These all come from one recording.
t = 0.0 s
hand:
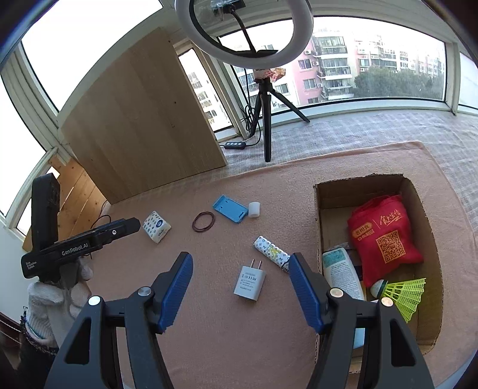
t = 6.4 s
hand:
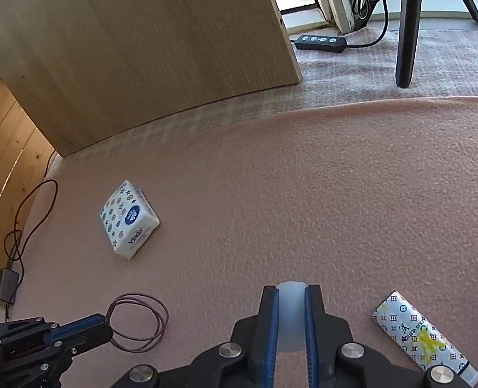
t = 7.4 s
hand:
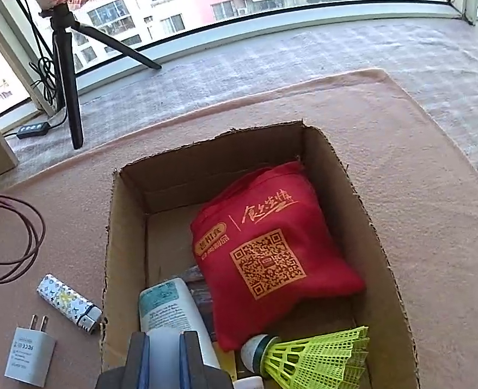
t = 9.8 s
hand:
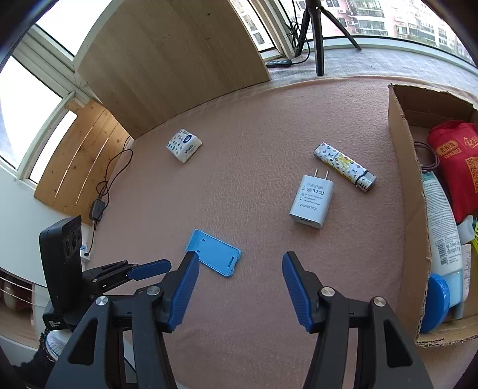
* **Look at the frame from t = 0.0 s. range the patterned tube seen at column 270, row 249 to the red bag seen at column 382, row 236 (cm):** 17
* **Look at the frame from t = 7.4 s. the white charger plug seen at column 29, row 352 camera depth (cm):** 21
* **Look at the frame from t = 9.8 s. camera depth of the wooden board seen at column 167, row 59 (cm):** 32
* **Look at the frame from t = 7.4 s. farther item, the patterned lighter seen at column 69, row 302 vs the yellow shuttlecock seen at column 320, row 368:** patterned lighter
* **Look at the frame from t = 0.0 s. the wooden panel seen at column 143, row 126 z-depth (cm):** 41
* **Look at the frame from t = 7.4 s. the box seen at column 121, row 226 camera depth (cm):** 25
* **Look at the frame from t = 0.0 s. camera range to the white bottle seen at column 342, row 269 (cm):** 21
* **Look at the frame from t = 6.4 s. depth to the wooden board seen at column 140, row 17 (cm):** 29
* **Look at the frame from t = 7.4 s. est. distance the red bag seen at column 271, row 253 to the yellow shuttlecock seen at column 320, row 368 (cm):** 8
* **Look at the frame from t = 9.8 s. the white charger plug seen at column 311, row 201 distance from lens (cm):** 17
